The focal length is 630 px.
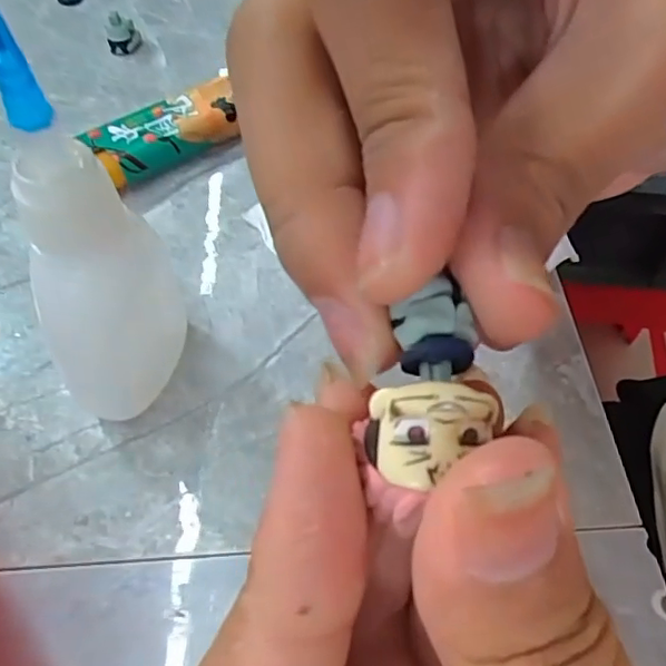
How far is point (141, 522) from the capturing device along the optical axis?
13.4 cm

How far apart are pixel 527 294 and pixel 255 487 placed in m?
0.086

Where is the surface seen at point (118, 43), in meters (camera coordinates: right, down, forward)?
(-0.076, -0.102, 0.223)

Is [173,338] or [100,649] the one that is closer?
[100,649]

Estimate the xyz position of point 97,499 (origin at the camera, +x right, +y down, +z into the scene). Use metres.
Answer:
(-0.050, 0.035, 0.137)

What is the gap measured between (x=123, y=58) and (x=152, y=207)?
0.075 metres

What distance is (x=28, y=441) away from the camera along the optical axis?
0.143 m

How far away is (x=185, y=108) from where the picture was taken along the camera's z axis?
19.4 cm

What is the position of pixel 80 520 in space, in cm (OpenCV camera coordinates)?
(-5.2, 3.9, 13.4)

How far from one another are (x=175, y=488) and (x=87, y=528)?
1.9 cm

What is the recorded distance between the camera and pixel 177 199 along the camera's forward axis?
0.613ft

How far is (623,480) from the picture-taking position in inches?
5.55

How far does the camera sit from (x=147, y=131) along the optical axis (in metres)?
0.187

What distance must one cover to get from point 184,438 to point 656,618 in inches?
4.17

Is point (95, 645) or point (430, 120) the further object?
point (95, 645)

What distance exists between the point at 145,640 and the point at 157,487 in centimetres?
3.0

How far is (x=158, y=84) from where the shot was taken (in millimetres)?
218

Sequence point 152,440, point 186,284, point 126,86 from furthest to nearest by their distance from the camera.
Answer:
point 126,86 → point 186,284 → point 152,440

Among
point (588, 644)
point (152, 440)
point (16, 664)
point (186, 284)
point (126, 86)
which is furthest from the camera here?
point (126, 86)

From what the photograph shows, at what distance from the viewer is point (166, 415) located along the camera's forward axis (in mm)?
148

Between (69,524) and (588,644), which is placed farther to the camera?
(69,524)

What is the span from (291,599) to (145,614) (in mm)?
71

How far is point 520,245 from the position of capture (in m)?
0.074
